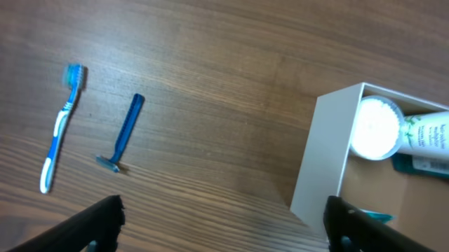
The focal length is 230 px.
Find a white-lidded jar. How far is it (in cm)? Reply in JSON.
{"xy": [376, 140], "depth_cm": 27.9}
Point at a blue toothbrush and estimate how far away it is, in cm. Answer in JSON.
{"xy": [74, 73], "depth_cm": 31.8}
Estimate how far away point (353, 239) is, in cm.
7.8
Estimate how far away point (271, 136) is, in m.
0.352
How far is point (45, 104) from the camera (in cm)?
32.2
